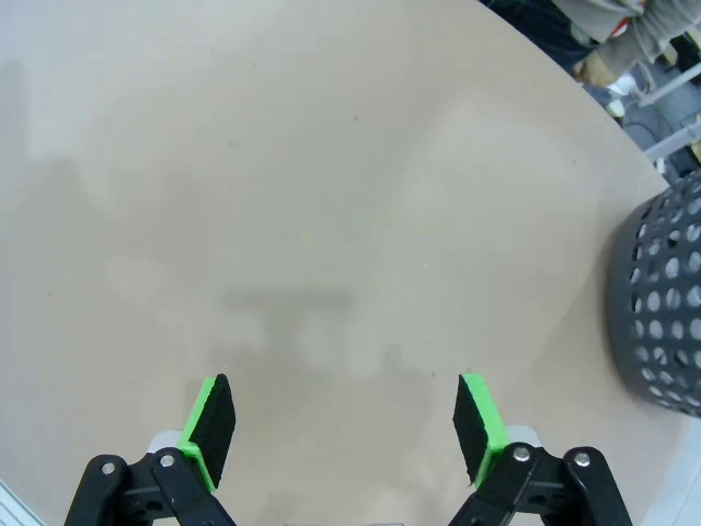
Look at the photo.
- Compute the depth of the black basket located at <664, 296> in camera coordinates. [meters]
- 0.212 meters
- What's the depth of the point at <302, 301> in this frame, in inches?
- 9.7 inches
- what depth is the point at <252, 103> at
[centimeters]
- 25.5 centimeters
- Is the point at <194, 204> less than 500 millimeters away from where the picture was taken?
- yes
